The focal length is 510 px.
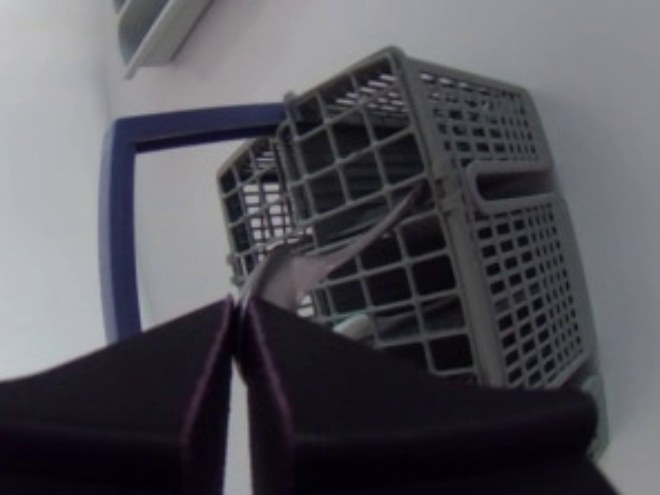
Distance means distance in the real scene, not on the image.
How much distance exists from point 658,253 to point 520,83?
12.1cm

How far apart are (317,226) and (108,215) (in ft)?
0.31

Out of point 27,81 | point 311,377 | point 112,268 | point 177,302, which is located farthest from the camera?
point 27,81

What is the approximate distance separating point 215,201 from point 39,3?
639 mm

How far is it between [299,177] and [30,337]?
544mm

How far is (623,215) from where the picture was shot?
0.23 meters

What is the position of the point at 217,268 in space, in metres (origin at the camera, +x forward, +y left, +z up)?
(0.535, 0.120, -0.024)

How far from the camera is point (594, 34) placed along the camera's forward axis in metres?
0.22

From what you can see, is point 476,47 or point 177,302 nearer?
point 476,47

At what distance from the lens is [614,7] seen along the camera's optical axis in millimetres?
211

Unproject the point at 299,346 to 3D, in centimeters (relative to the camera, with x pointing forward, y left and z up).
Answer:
(7.4, 0.4, -1.5)

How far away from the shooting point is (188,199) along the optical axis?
0.57 m

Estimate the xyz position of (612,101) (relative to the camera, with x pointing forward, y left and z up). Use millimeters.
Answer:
(225, -149, 68)

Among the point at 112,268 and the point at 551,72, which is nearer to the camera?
the point at 112,268

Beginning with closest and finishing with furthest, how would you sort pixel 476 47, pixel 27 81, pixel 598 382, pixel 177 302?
pixel 598 382
pixel 476 47
pixel 177 302
pixel 27 81

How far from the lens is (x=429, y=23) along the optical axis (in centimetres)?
29.9

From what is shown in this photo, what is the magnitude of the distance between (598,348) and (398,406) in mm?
246

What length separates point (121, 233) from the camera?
16.5 cm

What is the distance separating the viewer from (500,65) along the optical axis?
270mm

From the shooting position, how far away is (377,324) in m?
0.21

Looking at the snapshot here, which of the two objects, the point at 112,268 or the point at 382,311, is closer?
the point at 112,268

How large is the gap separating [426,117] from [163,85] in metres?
0.50

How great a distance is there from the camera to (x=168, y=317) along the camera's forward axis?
2.140 feet
